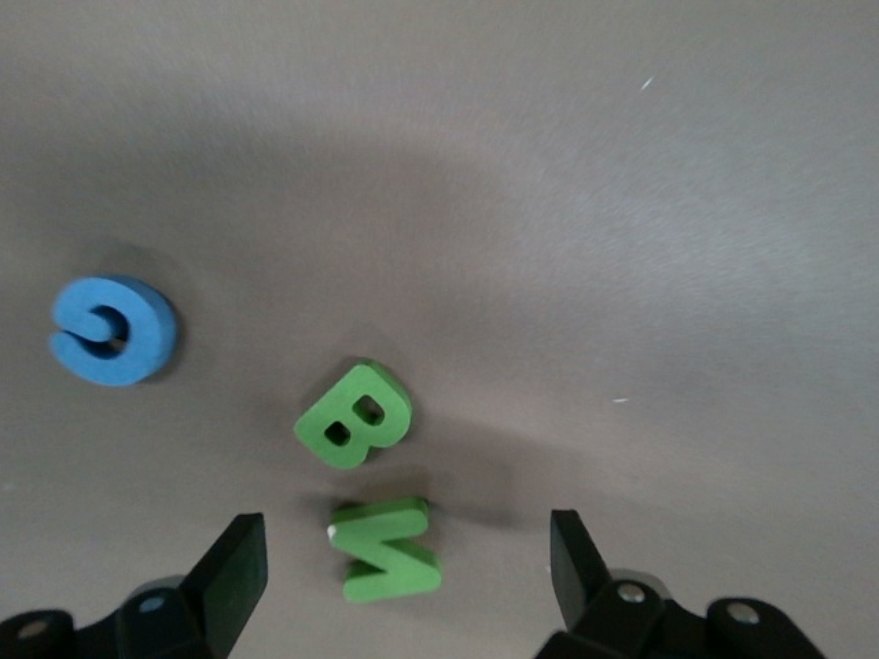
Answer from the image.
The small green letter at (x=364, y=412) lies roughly 39mm from the fingertips.
